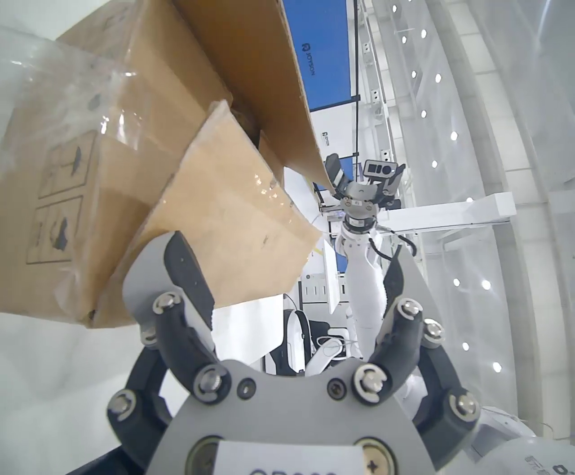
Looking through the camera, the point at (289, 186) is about 3.3m away.
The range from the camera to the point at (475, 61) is 3.8m.
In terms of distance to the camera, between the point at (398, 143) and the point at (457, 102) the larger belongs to the point at (398, 143).
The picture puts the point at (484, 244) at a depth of 4.5m.
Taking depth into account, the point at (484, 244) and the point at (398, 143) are 3.3m apart.
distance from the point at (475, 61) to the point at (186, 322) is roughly 6.2m
